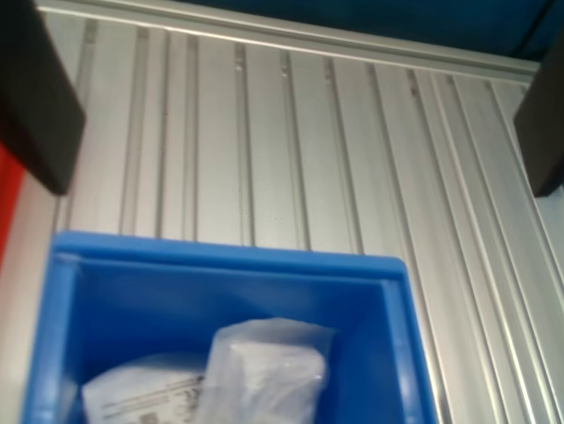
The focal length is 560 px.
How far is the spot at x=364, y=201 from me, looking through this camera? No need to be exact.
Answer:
43 centimetres
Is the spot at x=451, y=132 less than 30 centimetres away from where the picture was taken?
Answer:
no
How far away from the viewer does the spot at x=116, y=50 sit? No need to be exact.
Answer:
45 centimetres
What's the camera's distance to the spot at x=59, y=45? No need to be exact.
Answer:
44 centimetres
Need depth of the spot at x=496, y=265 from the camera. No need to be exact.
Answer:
43 centimetres
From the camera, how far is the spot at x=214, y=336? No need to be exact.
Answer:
29 centimetres
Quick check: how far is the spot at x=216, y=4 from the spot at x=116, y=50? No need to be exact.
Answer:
14 centimetres
